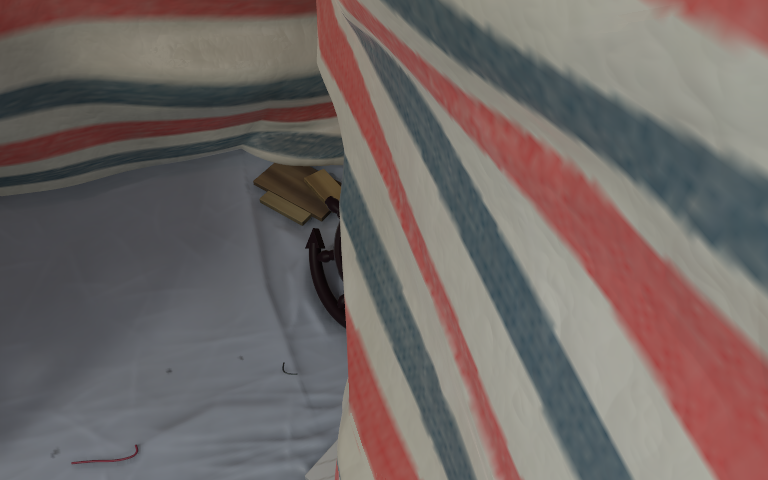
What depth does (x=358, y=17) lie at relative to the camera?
433 mm

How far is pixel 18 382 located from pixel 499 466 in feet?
3.051

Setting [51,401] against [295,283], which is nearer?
[51,401]

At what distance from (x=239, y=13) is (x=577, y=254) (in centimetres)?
94.6

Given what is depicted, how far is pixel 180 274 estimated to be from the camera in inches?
46.29

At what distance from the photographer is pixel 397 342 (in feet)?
1.790

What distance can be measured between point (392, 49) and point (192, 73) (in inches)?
31.50

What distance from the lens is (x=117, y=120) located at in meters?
1.199

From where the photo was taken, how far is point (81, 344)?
107.6cm

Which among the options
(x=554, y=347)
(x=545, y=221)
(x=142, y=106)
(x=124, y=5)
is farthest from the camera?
(x=142, y=106)

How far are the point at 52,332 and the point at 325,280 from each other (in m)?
0.480

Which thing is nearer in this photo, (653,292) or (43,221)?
(653,292)

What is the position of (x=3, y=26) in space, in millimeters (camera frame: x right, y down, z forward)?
(-618, -347, 1017)

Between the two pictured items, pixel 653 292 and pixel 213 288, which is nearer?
pixel 653 292

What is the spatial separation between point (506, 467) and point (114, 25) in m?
1.014

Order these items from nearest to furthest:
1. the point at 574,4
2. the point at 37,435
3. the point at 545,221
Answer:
the point at 574,4 < the point at 545,221 < the point at 37,435

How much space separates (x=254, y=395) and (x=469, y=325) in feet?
2.302

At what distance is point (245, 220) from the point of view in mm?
1261

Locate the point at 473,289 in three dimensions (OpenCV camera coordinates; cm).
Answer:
(5.6, 3.1, 39.5)

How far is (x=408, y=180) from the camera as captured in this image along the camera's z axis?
479 millimetres

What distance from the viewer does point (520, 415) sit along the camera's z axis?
0.355 metres

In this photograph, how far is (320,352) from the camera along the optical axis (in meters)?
1.082

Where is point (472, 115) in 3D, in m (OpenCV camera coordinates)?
(0.045, -0.064, 0.322)
